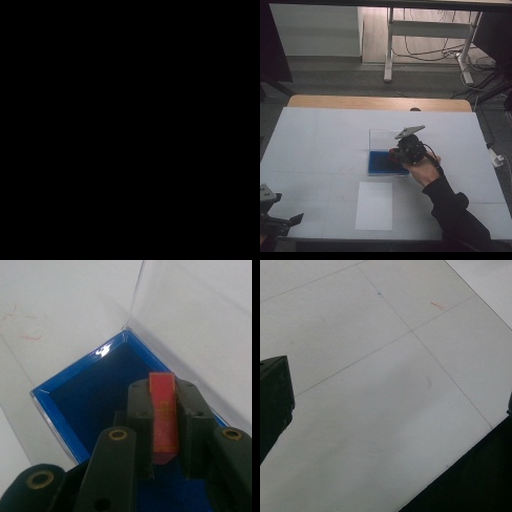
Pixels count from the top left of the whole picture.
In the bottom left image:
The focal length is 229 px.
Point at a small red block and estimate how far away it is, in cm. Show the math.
Pixel: (163, 418)
Edges: (161, 373), (166, 463)
Apparent size = √((166 - 161)² + (463 - 373)²) = 90 px
Physical size ≈ 3.9 cm
Distance from the camera = focal length × physical size / apparent size = 229 × 3.9 / 90 = 9.9 cm
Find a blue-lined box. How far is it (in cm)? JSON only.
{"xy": [76, 390], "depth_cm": 15.4}
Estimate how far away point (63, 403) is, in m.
0.150
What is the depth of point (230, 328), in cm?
19.1
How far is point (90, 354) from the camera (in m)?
0.165
